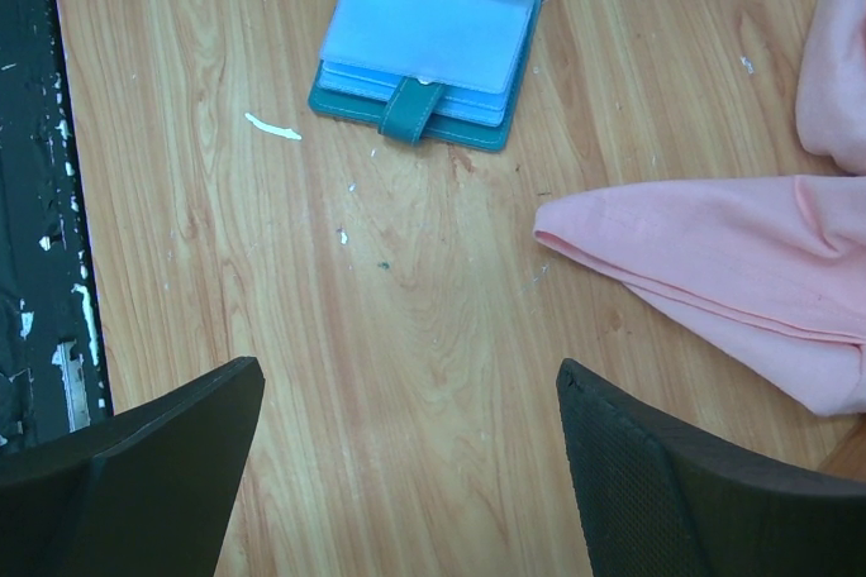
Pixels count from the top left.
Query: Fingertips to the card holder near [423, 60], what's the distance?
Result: Around 18 centimetres, I'd say.
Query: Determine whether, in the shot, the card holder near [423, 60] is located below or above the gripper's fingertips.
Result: In the shot, the card holder near [423, 60] is above the gripper's fingertips.
